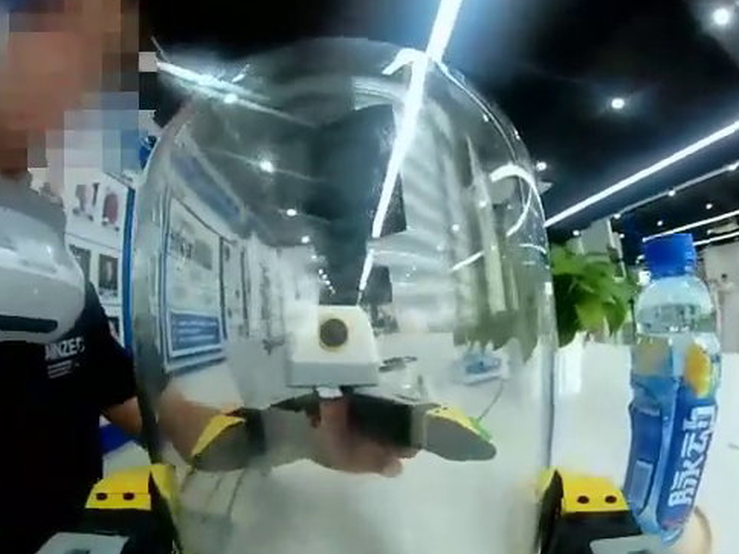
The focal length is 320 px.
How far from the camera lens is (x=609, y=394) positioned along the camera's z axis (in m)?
0.497

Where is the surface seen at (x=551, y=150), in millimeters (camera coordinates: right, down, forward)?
(2044, -1485, 3047)

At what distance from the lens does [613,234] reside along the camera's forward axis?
3797 millimetres

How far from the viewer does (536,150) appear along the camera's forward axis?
3110 mm

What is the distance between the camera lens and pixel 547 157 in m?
3.190

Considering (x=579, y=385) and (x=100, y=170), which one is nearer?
(x=579, y=385)

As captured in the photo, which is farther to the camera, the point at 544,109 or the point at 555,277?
the point at 544,109

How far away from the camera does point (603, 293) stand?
1.550ft

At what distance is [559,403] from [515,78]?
9.033ft

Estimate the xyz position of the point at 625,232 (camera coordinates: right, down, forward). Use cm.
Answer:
(425.4, -89.2, 414.2)

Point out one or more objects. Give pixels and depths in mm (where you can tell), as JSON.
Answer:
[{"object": "Mizone bottle", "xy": [672, 389]}, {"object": "green plant", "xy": [591, 292], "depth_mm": 467}, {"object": "tall clear dome cover", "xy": [344, 215]}]

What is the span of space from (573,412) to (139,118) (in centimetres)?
268.6

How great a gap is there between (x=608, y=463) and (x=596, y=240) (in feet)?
15.899

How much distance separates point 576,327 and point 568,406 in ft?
0.506

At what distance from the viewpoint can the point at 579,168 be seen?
3202 mm

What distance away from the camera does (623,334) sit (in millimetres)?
2963

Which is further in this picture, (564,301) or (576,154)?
(576,154)

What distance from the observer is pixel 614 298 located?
480mm
